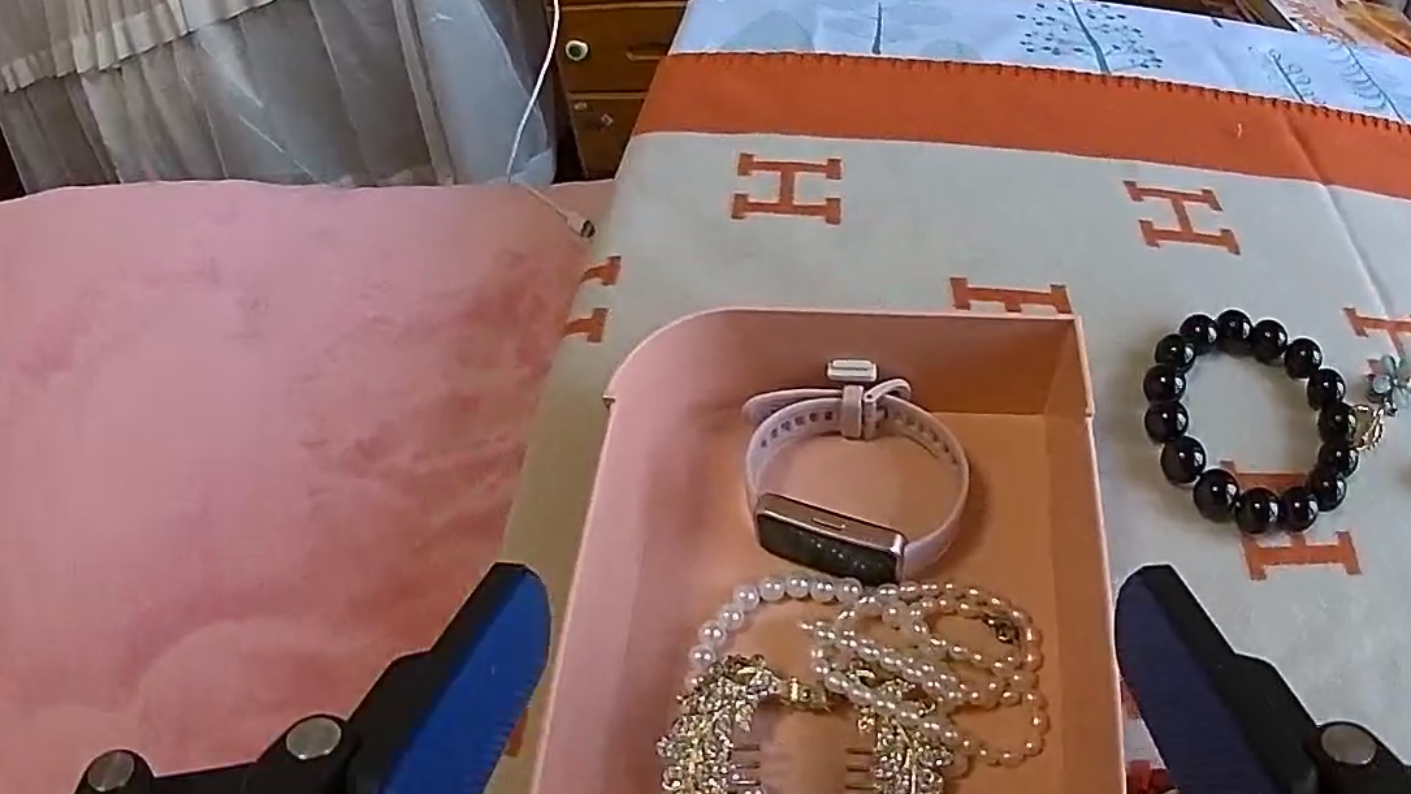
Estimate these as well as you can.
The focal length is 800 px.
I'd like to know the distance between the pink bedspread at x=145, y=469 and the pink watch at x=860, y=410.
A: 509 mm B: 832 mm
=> A: 509 mm
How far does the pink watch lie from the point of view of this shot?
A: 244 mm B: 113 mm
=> A: 244 mm
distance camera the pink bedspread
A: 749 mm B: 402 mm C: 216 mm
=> B: 402 mm
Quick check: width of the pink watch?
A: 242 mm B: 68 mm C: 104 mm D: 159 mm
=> B: 68 mm
